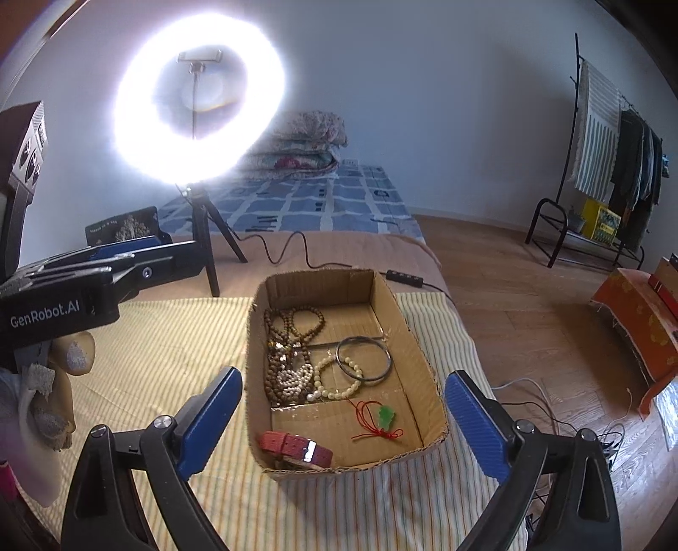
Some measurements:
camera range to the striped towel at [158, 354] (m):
0.30
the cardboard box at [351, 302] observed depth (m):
0.40
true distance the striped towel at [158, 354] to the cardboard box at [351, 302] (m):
0.30
